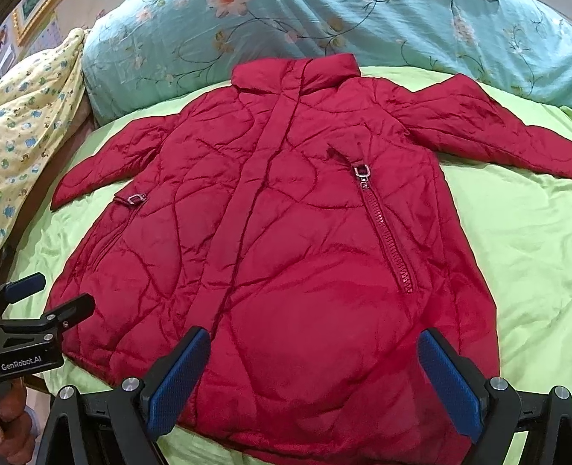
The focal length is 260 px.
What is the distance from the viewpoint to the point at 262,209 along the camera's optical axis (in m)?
0.287

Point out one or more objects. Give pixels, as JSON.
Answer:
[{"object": "teal floral quilt", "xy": [350, 17]}]

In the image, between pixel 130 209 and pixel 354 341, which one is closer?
pixel 354 341

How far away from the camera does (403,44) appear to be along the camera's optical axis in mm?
440

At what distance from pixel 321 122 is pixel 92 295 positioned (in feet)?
1.319

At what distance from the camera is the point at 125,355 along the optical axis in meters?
0.208

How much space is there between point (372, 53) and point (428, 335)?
2.012 feet

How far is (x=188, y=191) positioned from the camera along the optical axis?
334 mm

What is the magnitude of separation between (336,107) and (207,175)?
0.240 meters

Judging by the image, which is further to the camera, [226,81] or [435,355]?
[226,81]

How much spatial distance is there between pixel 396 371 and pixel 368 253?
0.351 ft

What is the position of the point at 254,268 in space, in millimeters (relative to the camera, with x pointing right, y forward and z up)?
(-30, 240, -33)

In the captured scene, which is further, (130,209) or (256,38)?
(256,38)

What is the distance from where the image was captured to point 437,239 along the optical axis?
0.195m

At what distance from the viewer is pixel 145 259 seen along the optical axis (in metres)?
0.280

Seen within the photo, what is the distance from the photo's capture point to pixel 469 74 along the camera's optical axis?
43.8cm

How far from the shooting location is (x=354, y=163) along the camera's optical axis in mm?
301

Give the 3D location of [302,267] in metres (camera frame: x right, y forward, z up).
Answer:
(0.013, 0.215, -0.029)
